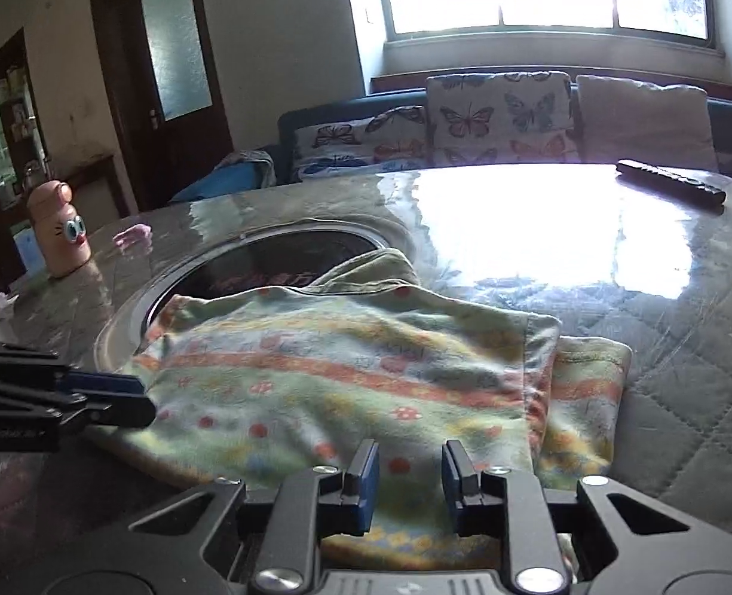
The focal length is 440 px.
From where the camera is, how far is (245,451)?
0.640ft

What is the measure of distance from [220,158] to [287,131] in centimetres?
66.4

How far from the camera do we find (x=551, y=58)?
2.17m

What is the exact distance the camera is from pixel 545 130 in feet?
5.33

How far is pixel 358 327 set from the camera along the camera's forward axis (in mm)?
262

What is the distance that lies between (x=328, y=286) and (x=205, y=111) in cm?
265.2

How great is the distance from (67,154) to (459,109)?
2711mm

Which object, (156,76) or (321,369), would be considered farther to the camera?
(156,76)

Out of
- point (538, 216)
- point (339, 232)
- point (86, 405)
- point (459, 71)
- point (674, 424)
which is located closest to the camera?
point (674, 424)

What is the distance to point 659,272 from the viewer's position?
300mm

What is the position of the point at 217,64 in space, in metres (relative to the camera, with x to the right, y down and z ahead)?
(-0.829, -1.280, 2.093)

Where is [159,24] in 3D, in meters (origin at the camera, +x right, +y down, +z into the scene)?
(-1.405, -1.843, 2.319)

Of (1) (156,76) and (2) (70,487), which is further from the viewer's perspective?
(1) (156,76)

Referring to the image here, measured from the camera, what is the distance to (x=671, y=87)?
139.0 centimetres

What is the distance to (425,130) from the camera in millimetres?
1823

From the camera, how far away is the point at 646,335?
239mm

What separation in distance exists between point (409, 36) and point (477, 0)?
0.49 m

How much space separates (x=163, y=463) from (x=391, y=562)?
131 mm

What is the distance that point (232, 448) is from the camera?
0.648 ft

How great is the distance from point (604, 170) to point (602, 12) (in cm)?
241.7

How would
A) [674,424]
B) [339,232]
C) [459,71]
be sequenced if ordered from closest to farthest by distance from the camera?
1. [674,424]
2. [339,232]
3. [459,71]

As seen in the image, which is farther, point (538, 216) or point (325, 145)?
point (325, 145)

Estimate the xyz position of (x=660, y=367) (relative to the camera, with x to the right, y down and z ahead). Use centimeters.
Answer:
(16.8, 3.7, 21.2)
